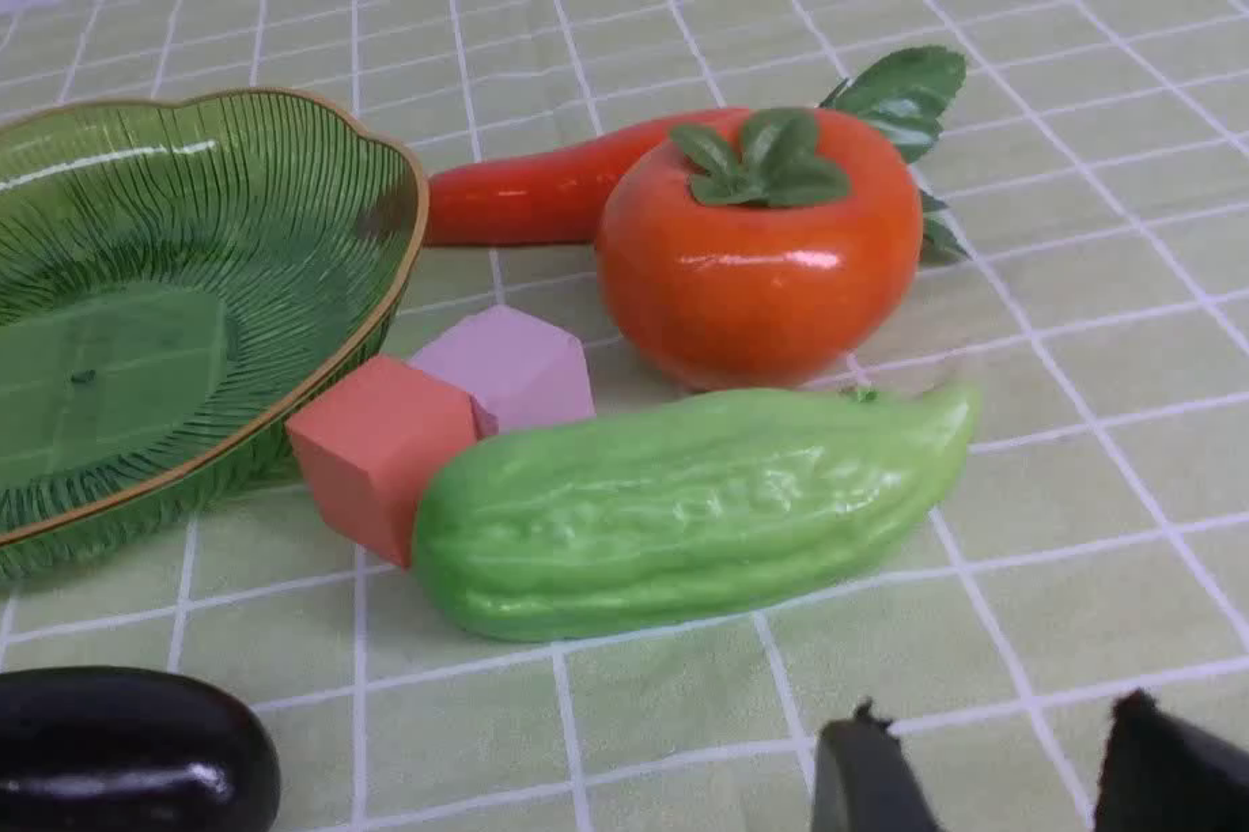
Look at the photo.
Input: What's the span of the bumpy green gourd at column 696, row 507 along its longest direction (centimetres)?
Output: 12.1
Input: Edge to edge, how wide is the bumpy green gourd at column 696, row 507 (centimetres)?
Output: 4.7
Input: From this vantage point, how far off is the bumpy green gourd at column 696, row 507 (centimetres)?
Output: 25.6
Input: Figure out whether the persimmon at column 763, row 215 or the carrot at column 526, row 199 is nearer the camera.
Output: persimmon
